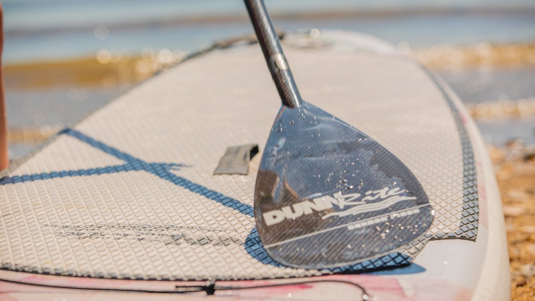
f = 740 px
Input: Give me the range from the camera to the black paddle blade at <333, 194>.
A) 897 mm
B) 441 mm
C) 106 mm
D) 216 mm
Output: A) 897 mm
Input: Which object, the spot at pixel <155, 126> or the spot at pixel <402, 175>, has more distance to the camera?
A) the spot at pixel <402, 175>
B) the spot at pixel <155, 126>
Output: B) the spot at pixel <155, 126>
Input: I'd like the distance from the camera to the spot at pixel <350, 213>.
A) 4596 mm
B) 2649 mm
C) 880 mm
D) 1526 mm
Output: C) 880 mm
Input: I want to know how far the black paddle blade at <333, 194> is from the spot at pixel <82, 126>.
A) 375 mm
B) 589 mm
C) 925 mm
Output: B) 589 mm
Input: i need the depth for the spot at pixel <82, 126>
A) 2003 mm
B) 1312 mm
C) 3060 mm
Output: B) 1312 mm
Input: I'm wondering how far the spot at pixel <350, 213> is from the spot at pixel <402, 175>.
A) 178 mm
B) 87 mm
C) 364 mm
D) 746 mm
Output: B) 87 mm
